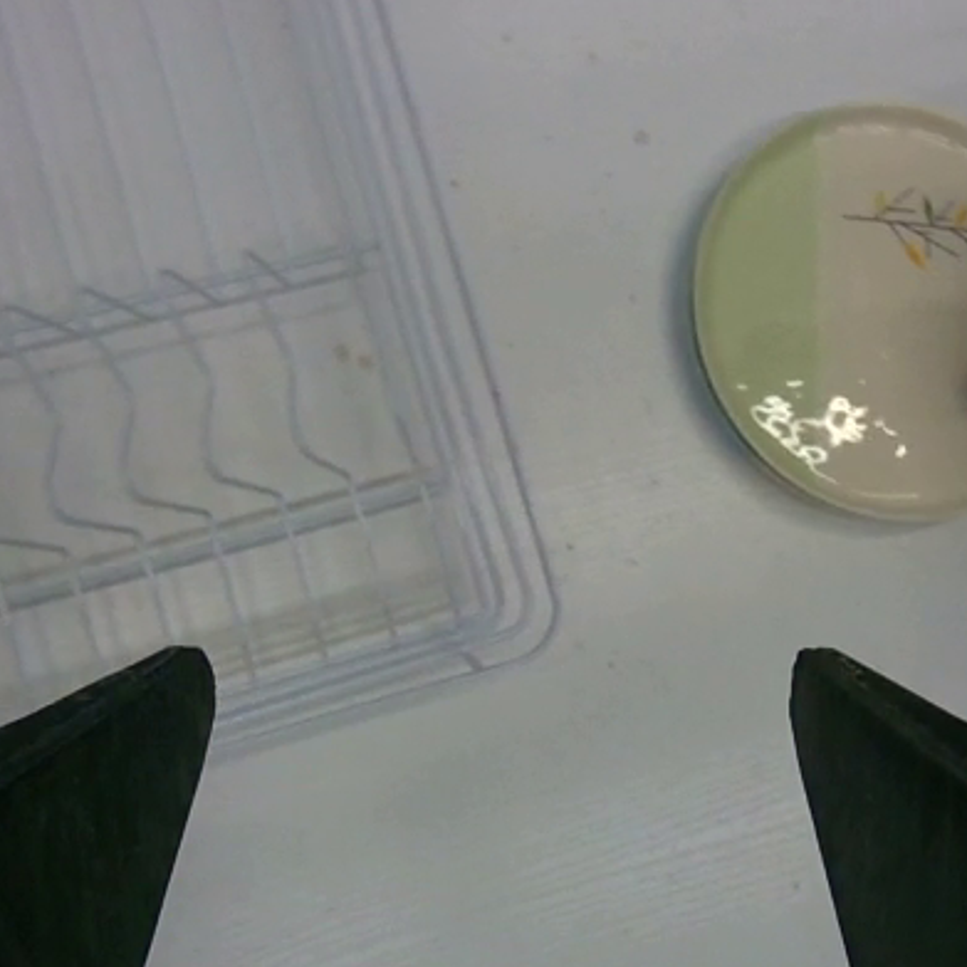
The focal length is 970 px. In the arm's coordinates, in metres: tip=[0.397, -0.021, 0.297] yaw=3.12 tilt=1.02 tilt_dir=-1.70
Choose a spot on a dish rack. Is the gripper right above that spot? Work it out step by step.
Dish rack: pixel (208, 424)
Going straight down, the gripper lands at: (419, 679)
Gap right in the image: about -0.095 m
Gap up in the image: about 0.113 m
Image right, in the arm's axes = (cos(yaw), sin(yaw)) = (cos(3.12), sin(3.12)) = (-1.000, 0.022)
Image up, in the arm's axes = (-sin(yaw), cos(yaw)) = (-0.022, -1.000)
Move = gap right * image right + gap up * image up = -0.095 * (-1.000, 0.022) + 0.113 * (-0.022, -1.000) = (0.093, -0.115) m
New position = tip + move = (0.397, -0.021) + (0.093, -0.115) = (0.490, -0.136) m
Distance to move = sqrt(0.093^2 + (-0.115)^2) = 0.148 m
Lined up (within 0.02 m)? 0.148 >= 0.02, so no
